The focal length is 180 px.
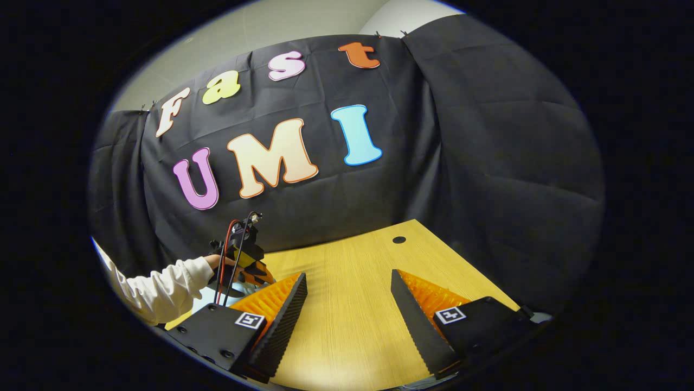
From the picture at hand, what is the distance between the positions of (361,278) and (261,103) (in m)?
0.946

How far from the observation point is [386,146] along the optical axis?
72.5 cm

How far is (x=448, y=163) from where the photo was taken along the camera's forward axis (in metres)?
0.738

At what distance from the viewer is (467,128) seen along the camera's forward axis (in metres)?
0.556

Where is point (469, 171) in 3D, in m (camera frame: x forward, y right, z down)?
(0.639, 0.561, -0.153)

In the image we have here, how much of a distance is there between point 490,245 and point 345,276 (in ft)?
2.355

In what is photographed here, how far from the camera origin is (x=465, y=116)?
535 mm

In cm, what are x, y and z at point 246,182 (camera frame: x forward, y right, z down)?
(68.8, -45.4, -9.2)

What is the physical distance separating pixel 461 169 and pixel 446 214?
30.1 centimetres

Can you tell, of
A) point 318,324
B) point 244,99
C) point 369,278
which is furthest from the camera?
point 244,99

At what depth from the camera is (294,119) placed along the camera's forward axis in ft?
2.197

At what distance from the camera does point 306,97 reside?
65.4 cm

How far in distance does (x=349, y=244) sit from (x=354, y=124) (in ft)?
2.003

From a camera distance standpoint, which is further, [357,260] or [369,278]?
[357,260]

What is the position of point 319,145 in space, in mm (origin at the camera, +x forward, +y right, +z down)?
(703, -120, -267)

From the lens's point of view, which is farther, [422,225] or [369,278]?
[422,225]

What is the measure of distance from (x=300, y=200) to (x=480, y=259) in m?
1.002

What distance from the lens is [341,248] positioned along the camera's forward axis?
0.742 meters

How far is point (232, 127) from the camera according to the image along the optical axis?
0.622m

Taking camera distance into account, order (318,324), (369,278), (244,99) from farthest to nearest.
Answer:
(244,99) > (369,278) > (318,324)

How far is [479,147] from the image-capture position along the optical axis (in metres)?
0.541

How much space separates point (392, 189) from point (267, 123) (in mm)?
682
